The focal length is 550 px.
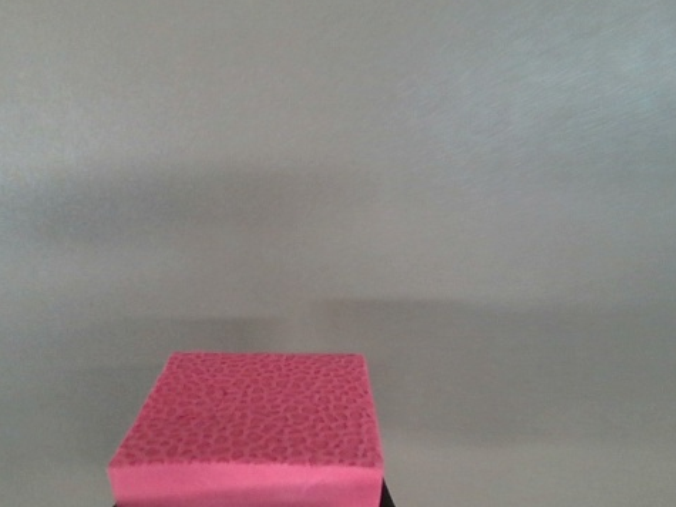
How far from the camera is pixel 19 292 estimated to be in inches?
9.53

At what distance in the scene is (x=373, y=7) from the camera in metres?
0.222

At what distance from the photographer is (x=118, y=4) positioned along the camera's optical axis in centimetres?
22.3

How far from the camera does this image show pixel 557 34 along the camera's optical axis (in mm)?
223

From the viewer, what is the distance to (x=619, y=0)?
221 mm

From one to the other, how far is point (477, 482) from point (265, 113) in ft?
0.629

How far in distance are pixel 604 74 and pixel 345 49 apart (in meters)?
0.102

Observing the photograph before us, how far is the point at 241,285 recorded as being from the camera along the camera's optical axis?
0.791 ft

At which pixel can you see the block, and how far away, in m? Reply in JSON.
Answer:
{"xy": [246, 484], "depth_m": 0.112}

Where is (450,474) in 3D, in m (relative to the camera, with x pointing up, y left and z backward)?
(-0.103, -0.052, -0.255)

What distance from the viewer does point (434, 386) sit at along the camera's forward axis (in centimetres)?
24.8

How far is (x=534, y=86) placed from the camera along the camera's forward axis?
22.6 centimetres

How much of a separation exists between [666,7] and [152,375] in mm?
259

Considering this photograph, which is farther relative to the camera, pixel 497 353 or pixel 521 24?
pixel 497 353

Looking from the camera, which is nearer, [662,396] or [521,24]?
[521,24]

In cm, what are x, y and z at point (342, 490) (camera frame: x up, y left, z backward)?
(-5.0, -0.1, -11.4)

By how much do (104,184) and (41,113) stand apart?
0.040 meters
